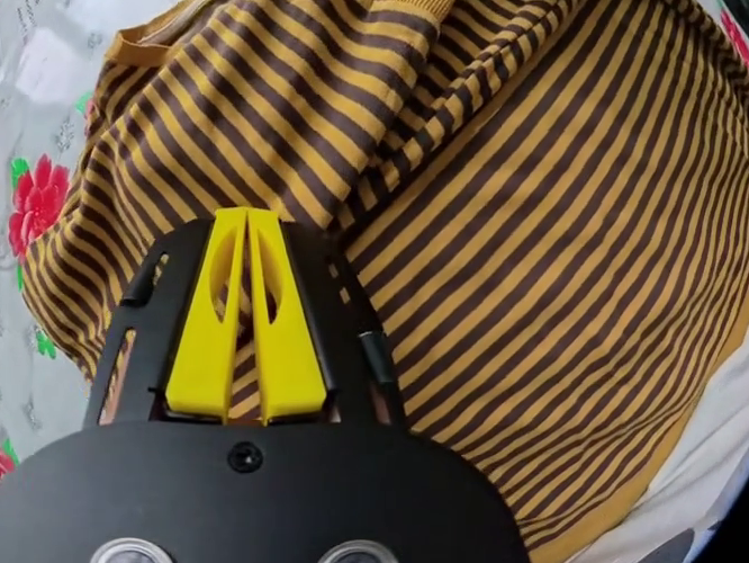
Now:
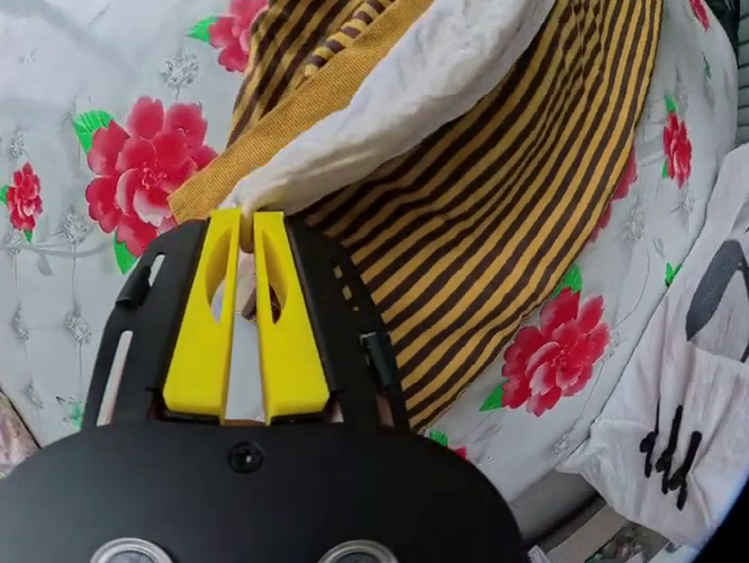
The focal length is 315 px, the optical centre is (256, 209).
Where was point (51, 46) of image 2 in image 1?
[15, 98]
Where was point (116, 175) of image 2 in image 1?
[24, 214]
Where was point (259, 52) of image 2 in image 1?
[91, 129]
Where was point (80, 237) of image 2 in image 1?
[3, 255]
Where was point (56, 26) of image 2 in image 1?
[21, 81]
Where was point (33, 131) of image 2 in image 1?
out of view
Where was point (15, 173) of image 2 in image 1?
out of view
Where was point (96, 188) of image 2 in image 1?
[14, 221]
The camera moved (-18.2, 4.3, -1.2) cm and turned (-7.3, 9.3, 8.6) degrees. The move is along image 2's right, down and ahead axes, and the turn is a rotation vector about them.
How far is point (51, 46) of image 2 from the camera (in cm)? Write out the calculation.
Same point in image 1: (15, 98)
Lens distortion: too large to triangulate
Depth ≈ 28.4 cm
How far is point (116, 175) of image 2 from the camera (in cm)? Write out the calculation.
Same point in image 1: (24, 214)
Lens distortion: too large to triangulate
Depth ≈ 26.8 cm
